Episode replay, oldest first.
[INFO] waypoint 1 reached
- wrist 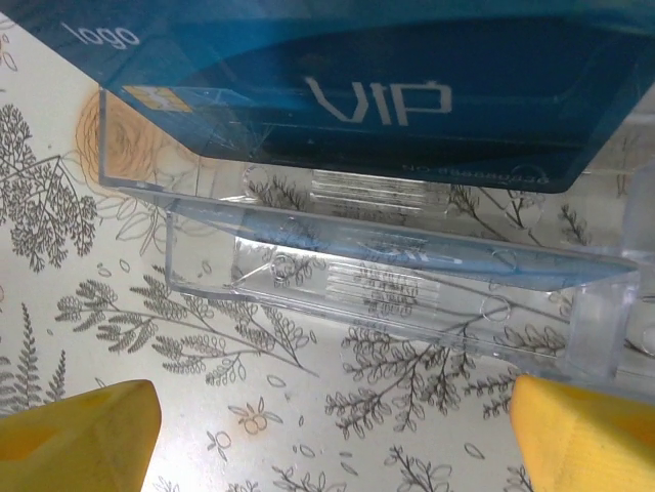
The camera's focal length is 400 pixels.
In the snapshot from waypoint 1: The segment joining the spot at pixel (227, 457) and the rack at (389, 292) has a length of 0.08 metres.
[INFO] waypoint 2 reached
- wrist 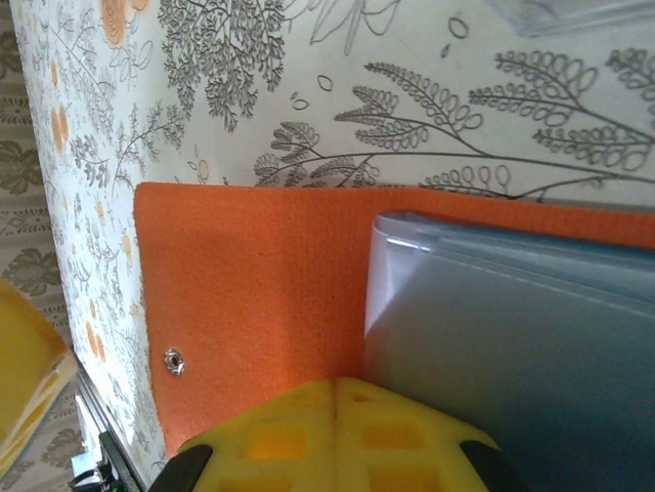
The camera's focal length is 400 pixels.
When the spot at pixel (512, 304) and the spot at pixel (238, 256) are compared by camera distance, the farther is the spot at pixel (238, 256).
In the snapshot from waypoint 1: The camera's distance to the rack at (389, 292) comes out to 0.11 metres.
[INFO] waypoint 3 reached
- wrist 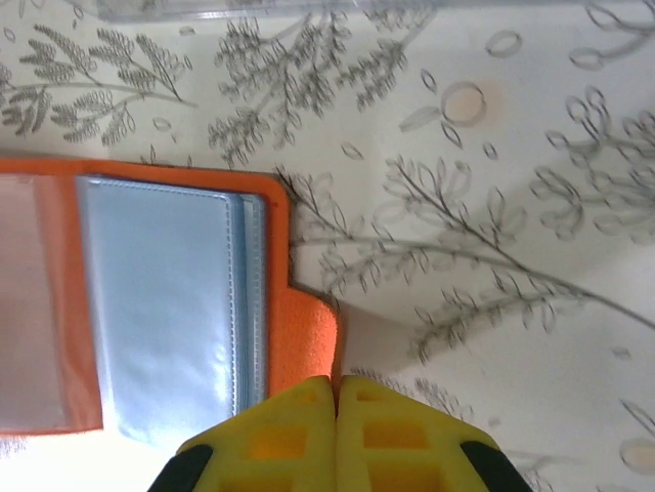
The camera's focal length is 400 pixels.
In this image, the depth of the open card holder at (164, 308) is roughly 0.12 metres.
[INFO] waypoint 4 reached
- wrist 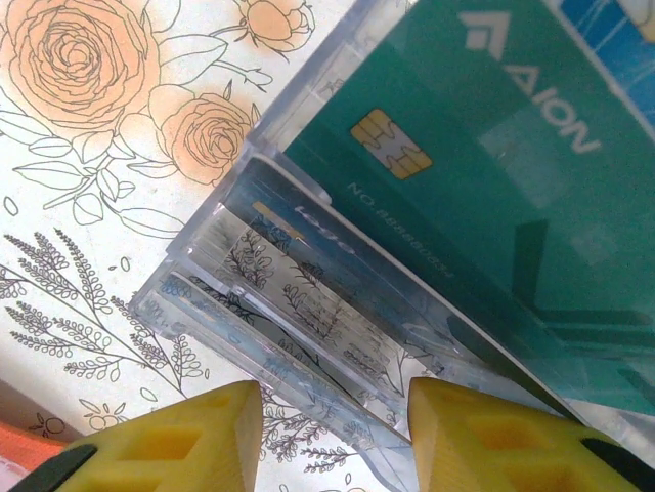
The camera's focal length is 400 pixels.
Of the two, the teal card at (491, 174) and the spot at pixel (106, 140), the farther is the spot at pixel (106, 140).
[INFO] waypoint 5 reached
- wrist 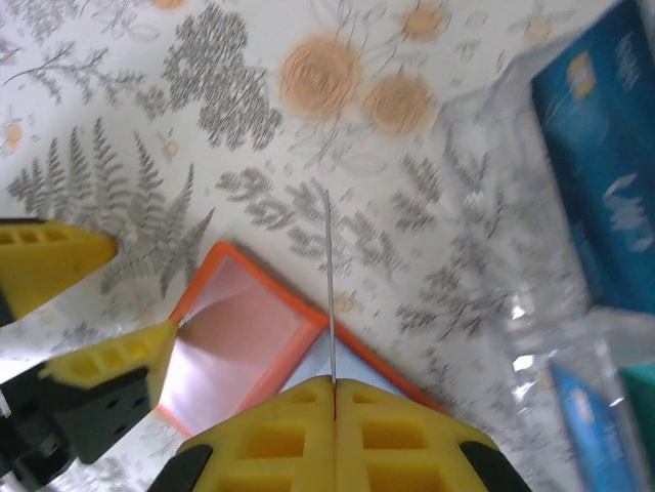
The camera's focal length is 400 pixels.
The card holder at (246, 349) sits 0.21 metres from the camera.
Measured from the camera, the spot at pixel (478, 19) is 0.17 metres away.
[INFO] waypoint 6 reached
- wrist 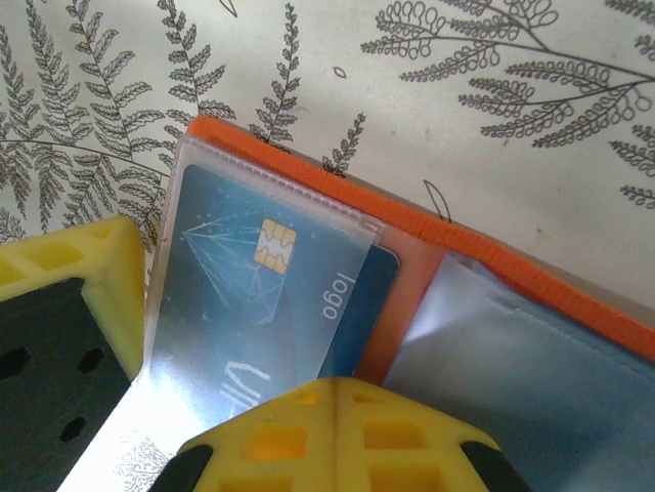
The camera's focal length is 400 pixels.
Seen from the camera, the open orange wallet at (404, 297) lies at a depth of 0.08 metres.
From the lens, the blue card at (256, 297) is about 0.10 metres away.
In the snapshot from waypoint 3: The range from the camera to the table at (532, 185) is 0.09 metres.
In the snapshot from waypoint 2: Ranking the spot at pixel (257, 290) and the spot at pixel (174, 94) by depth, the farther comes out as the spot at pixel (174, 94).
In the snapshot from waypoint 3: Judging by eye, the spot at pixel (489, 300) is 0.10 metres from the camera.
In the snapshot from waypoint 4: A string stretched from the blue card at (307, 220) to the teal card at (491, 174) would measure 0.03 metres.
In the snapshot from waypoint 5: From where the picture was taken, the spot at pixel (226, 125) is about 0.21 metres away.
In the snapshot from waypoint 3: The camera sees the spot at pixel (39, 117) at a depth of 0.14 metres.
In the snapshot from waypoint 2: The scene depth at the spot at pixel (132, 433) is 0.33 metres.
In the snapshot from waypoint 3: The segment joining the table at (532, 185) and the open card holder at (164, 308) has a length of 0.11 metres.
